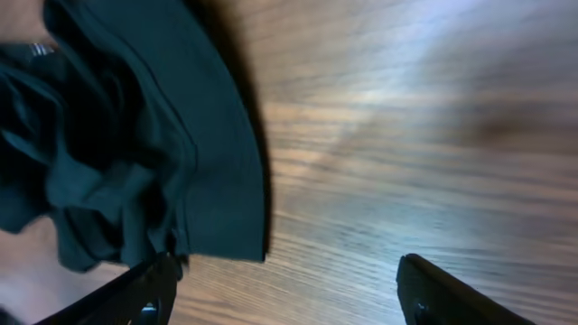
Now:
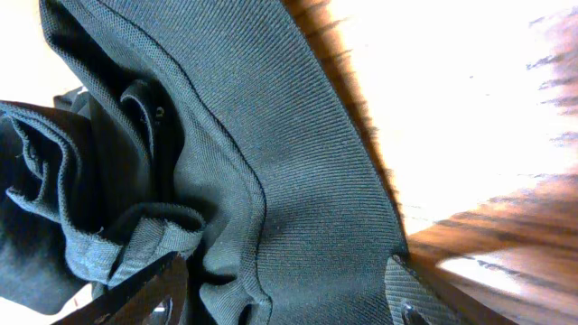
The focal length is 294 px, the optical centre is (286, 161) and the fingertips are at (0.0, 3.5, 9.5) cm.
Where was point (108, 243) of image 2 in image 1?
[97, 172]
